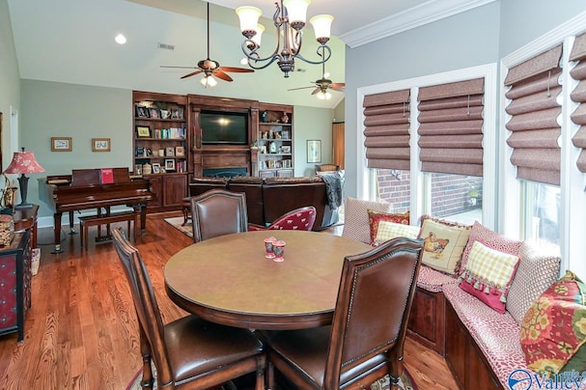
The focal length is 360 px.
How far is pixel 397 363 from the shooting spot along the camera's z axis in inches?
63.3

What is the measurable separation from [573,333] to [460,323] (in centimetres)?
76

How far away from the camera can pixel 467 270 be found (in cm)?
229

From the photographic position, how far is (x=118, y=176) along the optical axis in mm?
5584

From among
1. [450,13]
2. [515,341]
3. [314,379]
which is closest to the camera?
[314,379]

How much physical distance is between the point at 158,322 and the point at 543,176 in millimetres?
2245

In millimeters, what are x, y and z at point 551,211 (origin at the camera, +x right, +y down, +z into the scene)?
(1634, 107, 2246)

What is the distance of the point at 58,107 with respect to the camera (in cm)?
664

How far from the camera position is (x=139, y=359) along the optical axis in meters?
2.32

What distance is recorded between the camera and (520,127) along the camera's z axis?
91.7 inches

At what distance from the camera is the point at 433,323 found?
2.42 meters

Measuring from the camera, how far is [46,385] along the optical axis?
205cm

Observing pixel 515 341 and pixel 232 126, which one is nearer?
pixel 515 341

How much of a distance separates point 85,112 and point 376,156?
5965 millimetres

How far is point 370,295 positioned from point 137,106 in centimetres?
757

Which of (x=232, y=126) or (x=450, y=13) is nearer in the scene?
(x=450, y=13)

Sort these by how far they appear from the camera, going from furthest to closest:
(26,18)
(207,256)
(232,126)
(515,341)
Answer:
1. (232,126)
2. (26,18)
3. (207,256)
4. (515,341)

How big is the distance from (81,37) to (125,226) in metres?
3.32

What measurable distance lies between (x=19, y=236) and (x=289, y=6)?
268 cm

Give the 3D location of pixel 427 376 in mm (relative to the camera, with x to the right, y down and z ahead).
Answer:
(815, 1100, 2153)

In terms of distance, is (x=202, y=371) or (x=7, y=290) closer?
(x=202, y=371)

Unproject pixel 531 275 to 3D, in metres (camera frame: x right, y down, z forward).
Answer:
(1.26, 0.42, 1.87)

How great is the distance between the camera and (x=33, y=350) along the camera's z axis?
2.42 meters
